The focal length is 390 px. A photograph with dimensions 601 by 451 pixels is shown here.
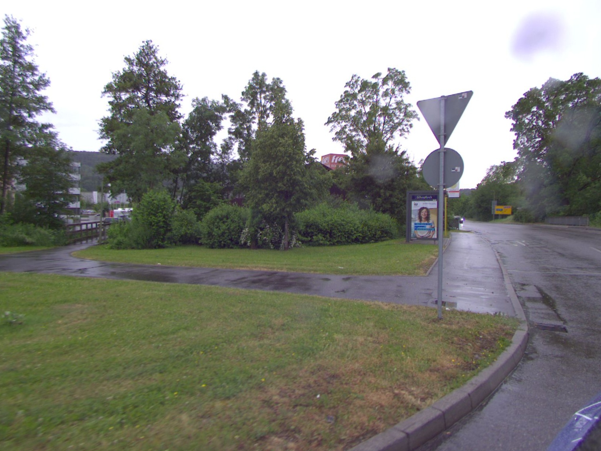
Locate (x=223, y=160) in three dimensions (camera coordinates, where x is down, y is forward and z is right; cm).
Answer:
(-560, 3434, -686)

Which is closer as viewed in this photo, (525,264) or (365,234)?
(525,264)

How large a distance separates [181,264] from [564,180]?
58209mm

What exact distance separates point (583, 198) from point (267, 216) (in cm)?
5060

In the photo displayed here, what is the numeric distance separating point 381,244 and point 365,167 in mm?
10299

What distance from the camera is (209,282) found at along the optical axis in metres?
9.47

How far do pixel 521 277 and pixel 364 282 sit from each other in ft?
15.4

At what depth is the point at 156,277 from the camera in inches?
403

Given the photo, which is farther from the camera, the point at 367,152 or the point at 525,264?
the point at 367,152

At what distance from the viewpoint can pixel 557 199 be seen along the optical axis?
54855 mm

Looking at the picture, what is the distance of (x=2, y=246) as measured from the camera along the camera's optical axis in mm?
19382

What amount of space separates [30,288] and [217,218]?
11.5m

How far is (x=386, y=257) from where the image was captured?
14.0 metres

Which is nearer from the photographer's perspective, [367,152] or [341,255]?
[341,255]

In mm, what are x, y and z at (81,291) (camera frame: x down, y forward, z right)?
(1286, 7613, -4418)

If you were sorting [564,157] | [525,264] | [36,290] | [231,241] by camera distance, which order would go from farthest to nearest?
1. [564,157]
2. [231,241]
3. [525,264]
4. [36,290]

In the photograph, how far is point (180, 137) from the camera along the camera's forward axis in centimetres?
3070

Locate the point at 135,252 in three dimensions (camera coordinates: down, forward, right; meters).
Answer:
(1.14, 16.51, -7.16)

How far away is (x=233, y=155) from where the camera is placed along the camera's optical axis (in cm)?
3577

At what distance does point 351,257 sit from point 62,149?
28.2 metres

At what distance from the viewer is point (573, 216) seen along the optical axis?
48.0 metres

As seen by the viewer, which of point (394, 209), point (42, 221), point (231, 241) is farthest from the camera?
point (42, 221)

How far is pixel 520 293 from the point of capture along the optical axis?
347 inches
